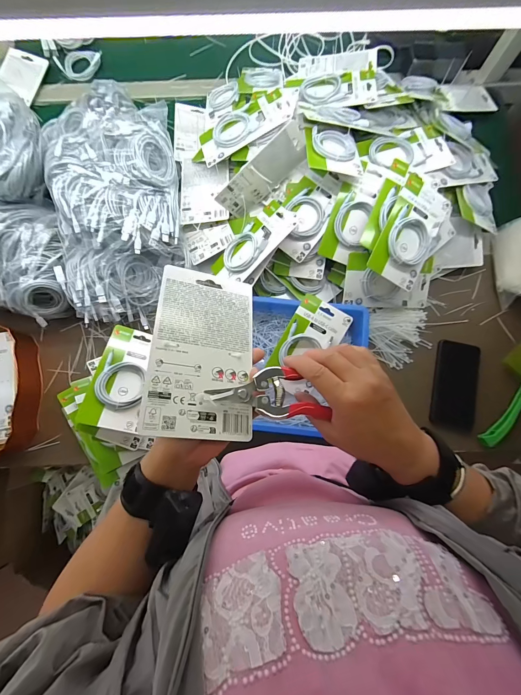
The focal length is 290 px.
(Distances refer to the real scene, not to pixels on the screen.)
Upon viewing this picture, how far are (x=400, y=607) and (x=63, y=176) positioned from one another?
0.708 m

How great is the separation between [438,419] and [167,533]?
53.0 cm

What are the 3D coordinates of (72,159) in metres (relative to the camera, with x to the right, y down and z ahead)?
(-0.332, -0.332, 0.519)

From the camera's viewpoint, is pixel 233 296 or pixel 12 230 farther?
pixel 12 230

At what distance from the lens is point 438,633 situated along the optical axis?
0.170 metres

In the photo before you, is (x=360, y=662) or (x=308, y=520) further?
(x=308, y=520)

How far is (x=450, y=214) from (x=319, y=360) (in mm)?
530

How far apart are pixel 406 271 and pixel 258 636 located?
53.1cm

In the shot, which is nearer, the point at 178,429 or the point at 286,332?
the point at 178,429

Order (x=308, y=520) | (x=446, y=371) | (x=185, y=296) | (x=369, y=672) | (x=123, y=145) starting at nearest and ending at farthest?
1. (x=369, y=672)
2. (x=308, y=520)
3. (x=185, y=296)
4. (x=123, y=145)
5. (x=446, y=371)

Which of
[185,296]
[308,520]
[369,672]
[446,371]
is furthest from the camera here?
[446,371]

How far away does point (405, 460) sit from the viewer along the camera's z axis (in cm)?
25.9

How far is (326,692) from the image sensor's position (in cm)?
15.5

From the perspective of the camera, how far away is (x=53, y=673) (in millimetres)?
196

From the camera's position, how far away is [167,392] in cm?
25.7

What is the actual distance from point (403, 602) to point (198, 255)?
584 mm

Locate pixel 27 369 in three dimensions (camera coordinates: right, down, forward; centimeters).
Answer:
(-45.2, 4.3, 57.0)

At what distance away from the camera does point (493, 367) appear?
0.583 meters

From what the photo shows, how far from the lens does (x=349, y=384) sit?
0.256 m

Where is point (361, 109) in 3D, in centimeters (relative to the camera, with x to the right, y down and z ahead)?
(20.8, -48.9, 60.4)

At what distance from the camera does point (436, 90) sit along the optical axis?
65.4 centimetres

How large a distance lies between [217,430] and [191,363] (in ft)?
0.218

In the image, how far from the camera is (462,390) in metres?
0.580
